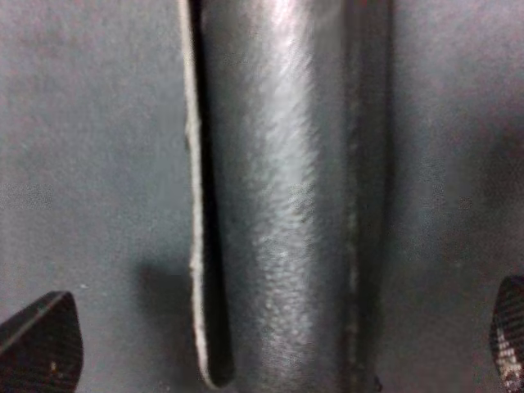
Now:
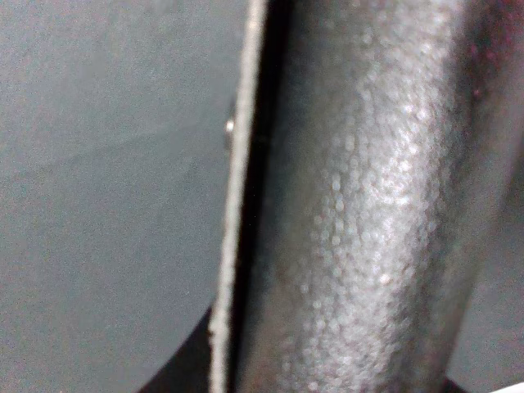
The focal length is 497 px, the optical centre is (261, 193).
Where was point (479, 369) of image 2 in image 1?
out of view
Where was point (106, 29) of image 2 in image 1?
out of view
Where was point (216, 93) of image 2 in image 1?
[107, 214]
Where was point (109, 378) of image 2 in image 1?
out of view
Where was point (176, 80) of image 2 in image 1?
[29, 162]
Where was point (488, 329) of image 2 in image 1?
out of view
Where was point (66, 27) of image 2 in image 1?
out of view
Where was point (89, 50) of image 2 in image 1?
out of view
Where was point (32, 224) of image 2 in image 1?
out of view
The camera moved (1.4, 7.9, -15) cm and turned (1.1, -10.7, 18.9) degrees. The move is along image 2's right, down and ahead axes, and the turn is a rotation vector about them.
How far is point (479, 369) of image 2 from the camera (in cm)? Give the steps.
Match in image 1: out of view, so can't triangulate
Estimated depth ≈ 35.1 cm
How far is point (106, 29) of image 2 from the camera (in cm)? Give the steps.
Match in image 1: out of view, so can't triangulate
Estimated depth ≈ 29.1 cm
